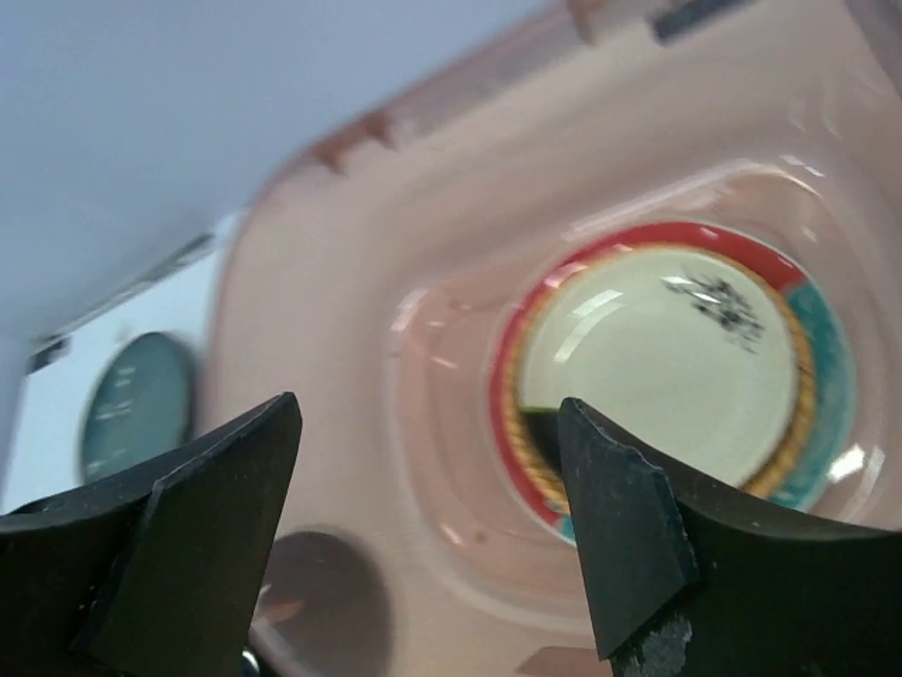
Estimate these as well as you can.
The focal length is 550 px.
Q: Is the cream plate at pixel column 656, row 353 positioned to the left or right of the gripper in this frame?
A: right
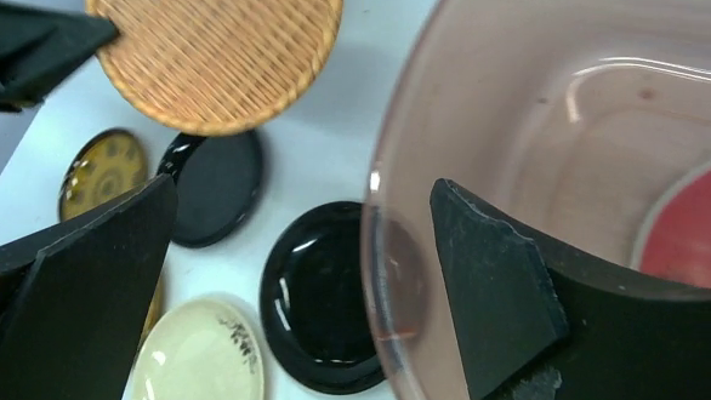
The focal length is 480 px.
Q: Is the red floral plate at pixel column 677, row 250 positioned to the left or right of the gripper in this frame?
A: right
